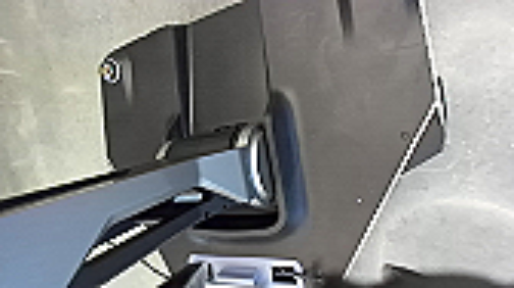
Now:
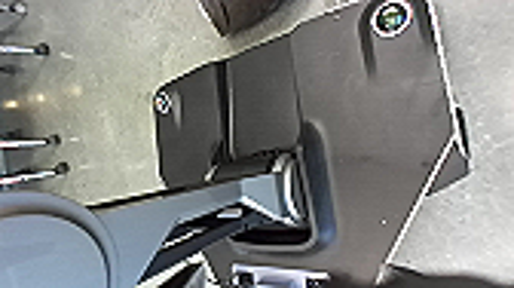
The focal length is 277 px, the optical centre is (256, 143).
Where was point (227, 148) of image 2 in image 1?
[187, 123]
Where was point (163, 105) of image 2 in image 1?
[112, 74]
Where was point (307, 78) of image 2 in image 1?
[278, 41]
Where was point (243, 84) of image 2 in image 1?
[205, 51]
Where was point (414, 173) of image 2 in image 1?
[392, 146]
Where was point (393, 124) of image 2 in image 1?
[371, 91]
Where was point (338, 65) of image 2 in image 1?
[312, 27]
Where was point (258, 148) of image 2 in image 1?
[221, 123]
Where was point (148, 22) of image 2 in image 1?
out of view
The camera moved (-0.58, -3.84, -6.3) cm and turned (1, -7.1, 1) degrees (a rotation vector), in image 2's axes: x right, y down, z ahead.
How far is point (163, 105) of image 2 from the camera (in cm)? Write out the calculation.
In image 1: (112, 74)
Lens distortion: small
Without the rotation = (112, 74) rotated by (-1, 7.1, -1) degrees = (153, 85)
Parallax in y = 85 - 105 = -20 px
Pixels from centre = 85 - 143 = -58 px
Depth = (focal length × move down - pixels from centre × move ahead) / parallax = (277 × (-3.84) - (-58) × (-6.3)) / (-20) = (-1063.68 - 365.4) / (-20) = -1429.08 / (-20) = 71.5 cm
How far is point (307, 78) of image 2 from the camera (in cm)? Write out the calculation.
In image 1: (278, 41)
Lens distortion: small
Without the rotation = (278, 41) rotated by (-1, 7.1, -1) degrees = (311, 44)
Parallax in y = 44 - 78 = -34 px
Pixels from centre = 44 - 143 = -99 px
Depth = (focal length × move down - pixels from centre × move ahead) / parallax = (277 × (-3.84) - (-99) × (-6.3)) / (-34) = (-1063.68 - 623.7) / (-34) = -1687.38 / (-34) = 49.6 cm
